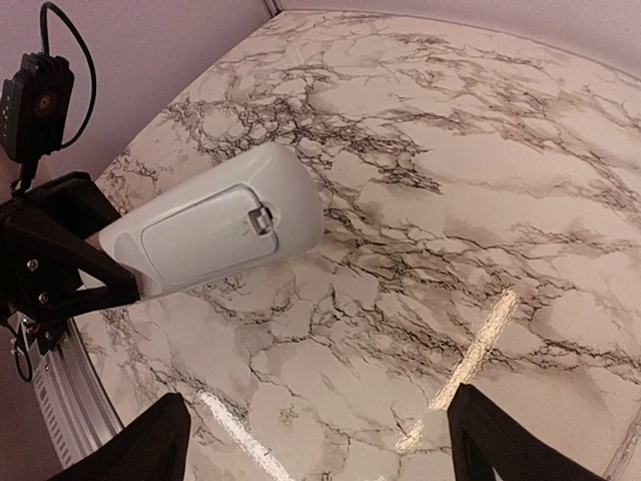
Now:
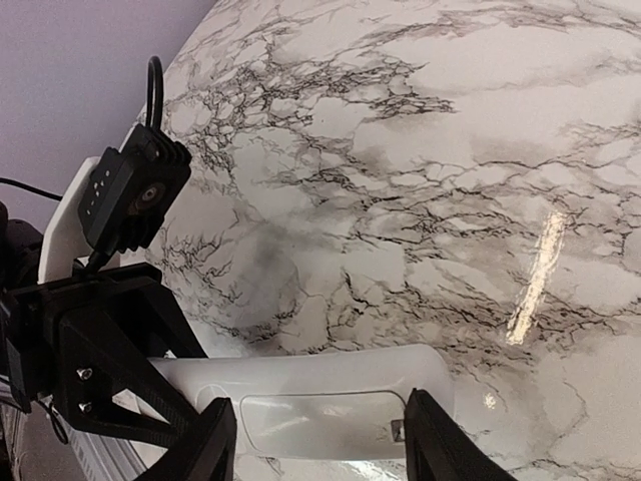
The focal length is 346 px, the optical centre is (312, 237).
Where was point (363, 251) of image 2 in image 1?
[348, 275]
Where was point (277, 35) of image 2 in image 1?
[317, 81]
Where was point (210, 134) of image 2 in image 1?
[240, 148]
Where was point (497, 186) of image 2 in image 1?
[455, 255]
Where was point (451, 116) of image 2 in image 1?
[436, 196]
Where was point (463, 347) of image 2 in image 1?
[405, 357]
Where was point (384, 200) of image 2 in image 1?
[372, 244]
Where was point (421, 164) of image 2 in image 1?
[405, 225]
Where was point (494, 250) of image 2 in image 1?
[441, 297]
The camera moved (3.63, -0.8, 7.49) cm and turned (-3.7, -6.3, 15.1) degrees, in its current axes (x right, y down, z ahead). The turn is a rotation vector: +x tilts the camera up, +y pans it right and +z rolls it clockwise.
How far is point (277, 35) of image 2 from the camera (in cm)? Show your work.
Match in image 1: (317, 81)
Lens distortion: too large to triangulate
Depth ≈ 37.5 cm
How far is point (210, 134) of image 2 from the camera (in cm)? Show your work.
Match in image 1: (240, 148)
Lens distortion: too large to triangulate
Depth ≈ 36.6 cm
